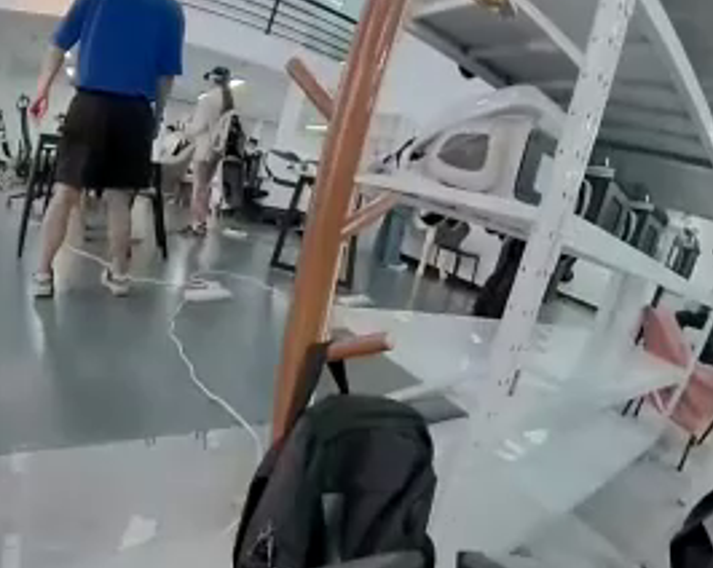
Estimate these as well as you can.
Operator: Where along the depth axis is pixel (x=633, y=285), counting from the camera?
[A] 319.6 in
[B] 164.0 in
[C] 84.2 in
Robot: [C] 84.2 in
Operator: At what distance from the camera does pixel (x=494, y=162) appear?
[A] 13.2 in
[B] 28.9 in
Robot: [B] 28.9 in
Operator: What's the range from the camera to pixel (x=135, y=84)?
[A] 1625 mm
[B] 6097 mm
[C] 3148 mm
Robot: [A] 1625 mm
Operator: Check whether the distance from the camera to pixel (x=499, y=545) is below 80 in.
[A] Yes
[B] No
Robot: [A] Yes
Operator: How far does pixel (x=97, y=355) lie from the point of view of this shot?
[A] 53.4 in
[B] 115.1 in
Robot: [A] 53.4 in
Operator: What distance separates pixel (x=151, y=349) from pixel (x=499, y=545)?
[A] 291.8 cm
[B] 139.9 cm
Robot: [B] 139.9 cm
